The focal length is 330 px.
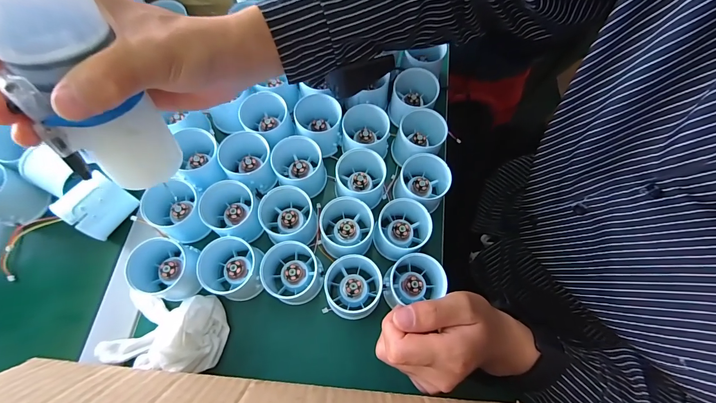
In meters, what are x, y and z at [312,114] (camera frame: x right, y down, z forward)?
(-0.053, -0.103, 0.385)

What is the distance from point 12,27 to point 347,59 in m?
0.22

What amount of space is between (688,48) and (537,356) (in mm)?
350

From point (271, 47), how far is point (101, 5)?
105mm

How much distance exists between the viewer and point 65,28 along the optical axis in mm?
163

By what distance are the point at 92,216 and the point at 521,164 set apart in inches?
23.19

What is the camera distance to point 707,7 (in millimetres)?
314

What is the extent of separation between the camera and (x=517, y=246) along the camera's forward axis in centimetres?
50.5

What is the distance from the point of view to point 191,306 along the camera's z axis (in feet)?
0.98

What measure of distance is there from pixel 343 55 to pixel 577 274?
0.42m

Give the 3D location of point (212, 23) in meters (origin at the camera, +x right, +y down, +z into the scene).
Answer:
(-0.102, -0.125, 0.231)

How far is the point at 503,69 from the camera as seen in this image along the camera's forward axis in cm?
83.1

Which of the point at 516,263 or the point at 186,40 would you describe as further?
the point at 516,263

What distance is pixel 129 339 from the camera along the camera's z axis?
310mm

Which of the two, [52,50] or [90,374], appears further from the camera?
[90,374]

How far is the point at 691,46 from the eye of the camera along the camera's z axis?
33.6 centimetres

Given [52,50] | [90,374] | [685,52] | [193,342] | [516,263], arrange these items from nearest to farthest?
1. [52,50]
2. [90,374]
3. [193,342]
4. [685,52]
5. [516,263]

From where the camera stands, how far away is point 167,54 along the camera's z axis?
0.20 m

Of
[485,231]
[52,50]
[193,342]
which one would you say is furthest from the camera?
[485,231]

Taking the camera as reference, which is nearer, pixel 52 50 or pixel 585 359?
pixel 52 50

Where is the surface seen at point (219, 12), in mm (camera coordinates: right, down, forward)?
(-179, -243, 421)

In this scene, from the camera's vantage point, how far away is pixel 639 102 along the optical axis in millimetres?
391

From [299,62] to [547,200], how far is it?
42.1 centimetres
